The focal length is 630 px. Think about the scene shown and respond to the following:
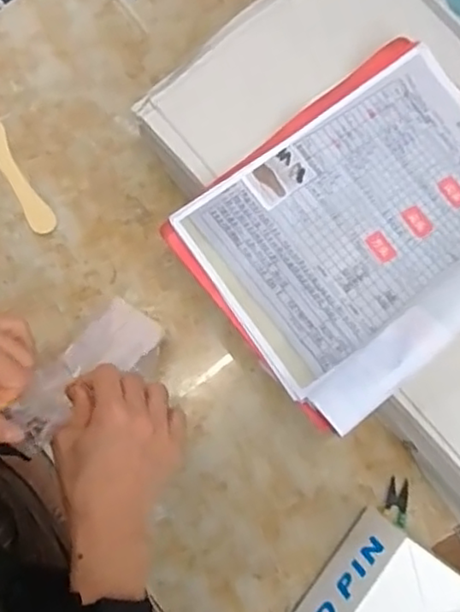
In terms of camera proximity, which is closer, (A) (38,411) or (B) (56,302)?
(A) (38,411)

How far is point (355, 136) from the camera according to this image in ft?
2.038

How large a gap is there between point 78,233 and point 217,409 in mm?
256

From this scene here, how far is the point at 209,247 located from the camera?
0.607 metres

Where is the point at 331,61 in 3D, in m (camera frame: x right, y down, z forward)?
(0.099, -0.243, 0.634)

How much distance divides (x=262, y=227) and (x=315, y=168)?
77mm

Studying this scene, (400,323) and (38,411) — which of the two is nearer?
(38,411)

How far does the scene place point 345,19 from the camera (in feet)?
2.115

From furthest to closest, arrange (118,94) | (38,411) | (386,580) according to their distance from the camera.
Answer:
(118,94), (386,580), (38,411)

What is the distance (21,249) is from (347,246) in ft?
1.201

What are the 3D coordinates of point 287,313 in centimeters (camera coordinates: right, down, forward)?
(5.3, 0.7, 60.0)

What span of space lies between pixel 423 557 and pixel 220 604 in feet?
0.730

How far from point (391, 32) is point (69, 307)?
442 mm

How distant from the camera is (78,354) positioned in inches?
20.85

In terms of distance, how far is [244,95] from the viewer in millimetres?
629

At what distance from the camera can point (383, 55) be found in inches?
24.80

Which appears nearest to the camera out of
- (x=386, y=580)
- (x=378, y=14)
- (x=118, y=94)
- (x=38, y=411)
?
(x=38, y=411)

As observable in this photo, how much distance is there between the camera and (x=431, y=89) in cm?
62.2

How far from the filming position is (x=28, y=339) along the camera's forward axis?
42.1cm

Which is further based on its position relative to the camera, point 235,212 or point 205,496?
point 205,496

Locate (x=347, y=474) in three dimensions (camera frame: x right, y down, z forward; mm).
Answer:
(125, 181, 688)

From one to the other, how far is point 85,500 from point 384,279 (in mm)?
337

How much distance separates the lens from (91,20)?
771 millimetres
